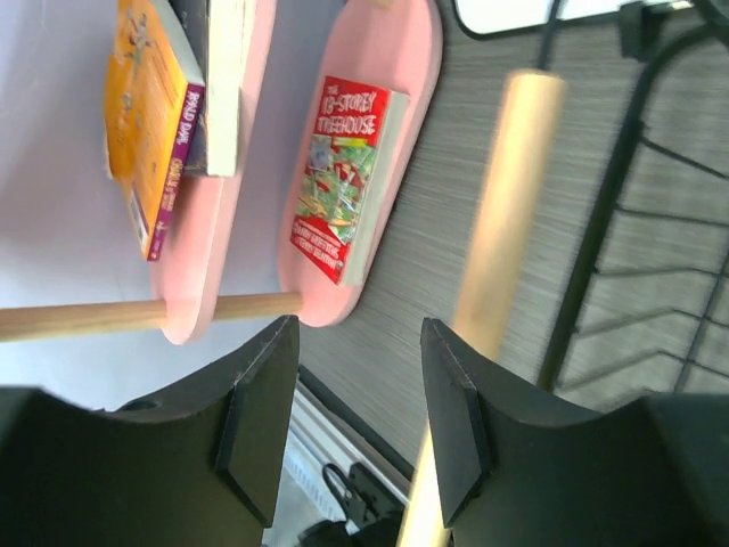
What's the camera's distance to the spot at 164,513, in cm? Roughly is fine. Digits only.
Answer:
6
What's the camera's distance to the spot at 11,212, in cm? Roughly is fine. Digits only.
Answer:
44
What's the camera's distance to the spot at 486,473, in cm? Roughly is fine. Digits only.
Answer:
7
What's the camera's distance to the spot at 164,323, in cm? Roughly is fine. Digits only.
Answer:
46
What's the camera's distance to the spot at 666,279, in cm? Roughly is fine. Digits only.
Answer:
28
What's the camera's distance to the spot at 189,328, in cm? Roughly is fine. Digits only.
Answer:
40
